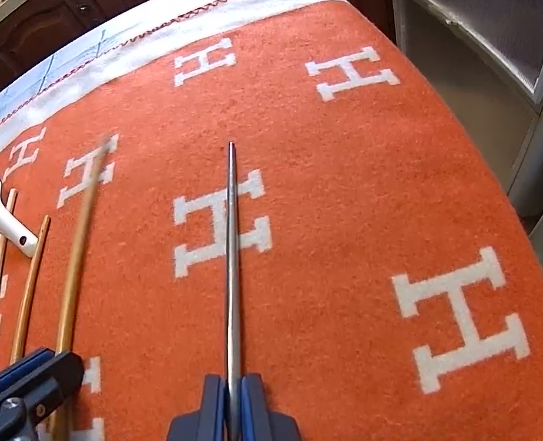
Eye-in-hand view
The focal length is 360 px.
**Question:** The spot at (154, 430) and the spot at (359, 64): which of them is farther from the lens?
**Answer:** the spot at (359, 64)

**Question:** From where this photo was taken, how far away is the spot at (85, 142)? Round it.
**Answer:** around 23cm

**Question:** What's the depth to the thin metal chopstick at (233, 262)? Round it.
**Answer:** around 15cm

**Question:** Of the spot at (151, 335) and the spot at (443, 430), which lies nearer to the camera?
**Answer:** the spot at (443, 430)

**Question:** Is the spot at (243, 94) more in the foreground than the spot at (492, 267)?
**Answer:** no

**Question:** what's the real distance the thin metal chopstick at (233, 262) to the spot at (359, 64)
Round it.
**Answer:** around 15cm

